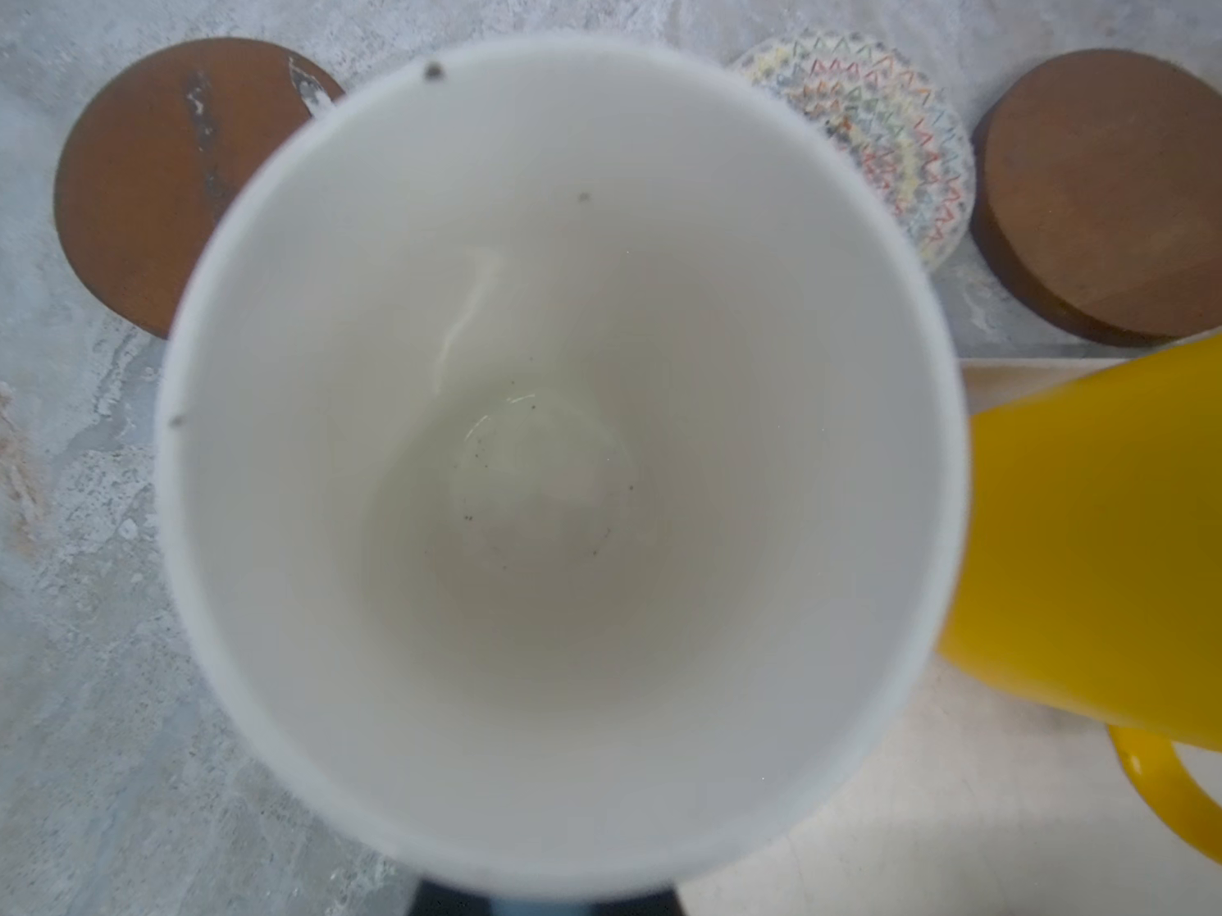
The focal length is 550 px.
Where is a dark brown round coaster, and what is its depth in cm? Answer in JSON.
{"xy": [183, 125], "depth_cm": 19.6}
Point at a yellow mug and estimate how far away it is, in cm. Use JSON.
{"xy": [1140, 607], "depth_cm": 10.3}
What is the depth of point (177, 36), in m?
0.217
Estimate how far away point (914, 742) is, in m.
0.171
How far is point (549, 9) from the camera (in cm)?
22.3
